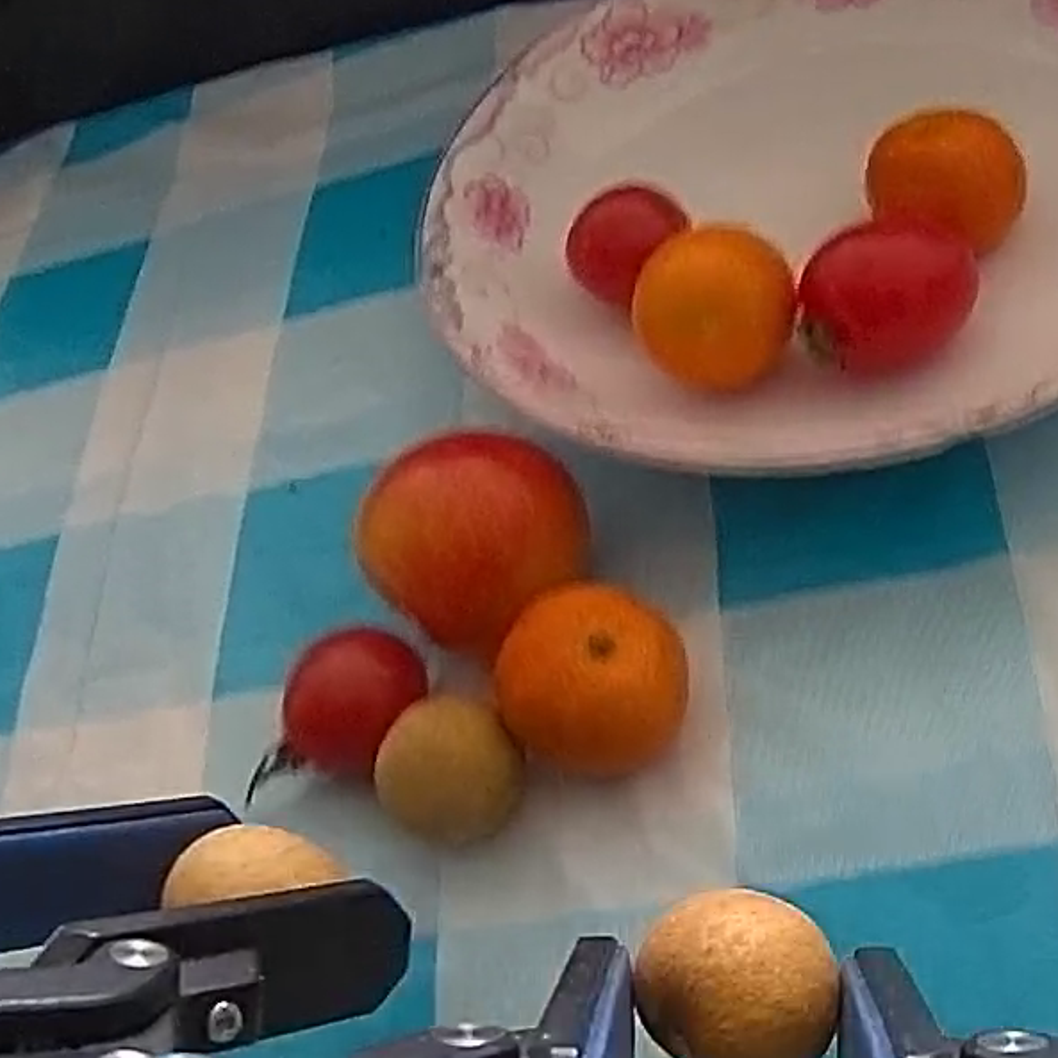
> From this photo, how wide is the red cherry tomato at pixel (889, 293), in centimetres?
3.4 cm
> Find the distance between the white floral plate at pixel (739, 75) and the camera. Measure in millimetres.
312 mm
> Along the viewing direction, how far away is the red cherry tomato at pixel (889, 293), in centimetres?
23.9 cm
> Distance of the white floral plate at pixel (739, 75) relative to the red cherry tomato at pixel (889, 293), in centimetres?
11.2 cm
